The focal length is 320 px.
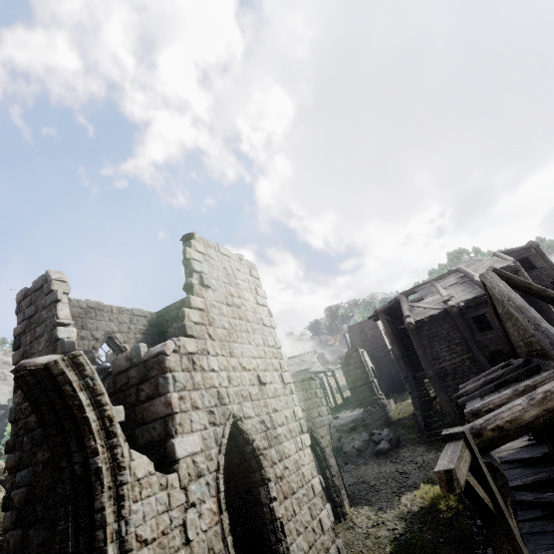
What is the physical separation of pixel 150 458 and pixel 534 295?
12757 millimetres

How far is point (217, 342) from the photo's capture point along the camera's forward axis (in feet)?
28.9

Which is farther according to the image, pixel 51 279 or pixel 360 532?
pixel 360 532

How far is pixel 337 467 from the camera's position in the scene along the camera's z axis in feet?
48.0

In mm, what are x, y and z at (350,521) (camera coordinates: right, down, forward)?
(2864, 9702, 13081)

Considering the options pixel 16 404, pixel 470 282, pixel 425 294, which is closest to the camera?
pixel 16 404

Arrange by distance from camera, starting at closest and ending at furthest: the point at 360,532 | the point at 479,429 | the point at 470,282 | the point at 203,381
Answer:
1. the point at 479,429
2. the point at 203,381
3. the point at 360,532
4. the point at 470,282

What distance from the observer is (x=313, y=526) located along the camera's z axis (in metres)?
9.05

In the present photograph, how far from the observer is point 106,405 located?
5.09m

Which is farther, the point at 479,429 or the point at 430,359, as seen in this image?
the point at 430,359

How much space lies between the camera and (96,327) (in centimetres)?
1204

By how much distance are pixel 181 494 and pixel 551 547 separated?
7.41 meters

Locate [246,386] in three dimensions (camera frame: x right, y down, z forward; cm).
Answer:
(-88, 311, 913)

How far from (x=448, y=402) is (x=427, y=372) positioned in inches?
69.9

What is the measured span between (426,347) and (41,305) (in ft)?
63.7

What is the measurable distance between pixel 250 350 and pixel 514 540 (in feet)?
24.1

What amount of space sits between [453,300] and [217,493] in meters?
18.1

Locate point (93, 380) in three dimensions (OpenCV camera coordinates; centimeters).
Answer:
(-296, 167, 509)

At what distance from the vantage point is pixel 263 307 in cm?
1246

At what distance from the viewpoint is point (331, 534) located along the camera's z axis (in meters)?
9.67

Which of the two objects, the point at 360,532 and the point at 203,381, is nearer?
the point at 203,381

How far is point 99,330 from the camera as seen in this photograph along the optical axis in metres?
12.1

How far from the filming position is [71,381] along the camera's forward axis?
4.83 meters
